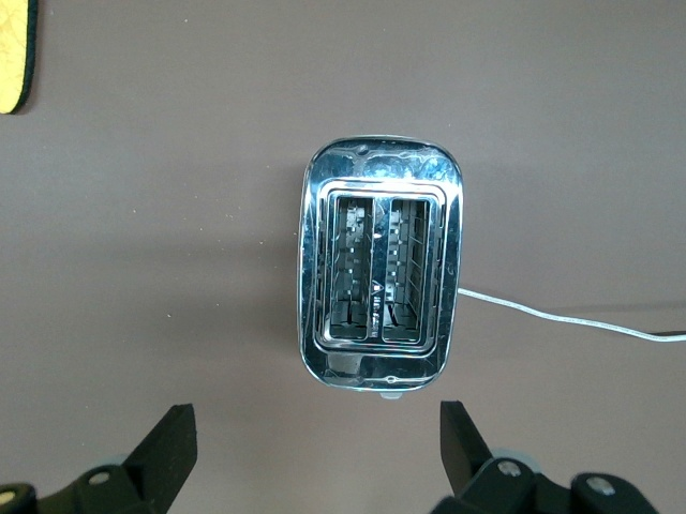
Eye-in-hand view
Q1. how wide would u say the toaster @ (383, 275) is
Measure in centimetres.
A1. Somewhere near 15.7 centimetres.

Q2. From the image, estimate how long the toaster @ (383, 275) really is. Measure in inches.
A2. Maybe 9.8 inches.

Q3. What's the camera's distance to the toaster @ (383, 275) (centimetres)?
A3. 40.3 centimetres.

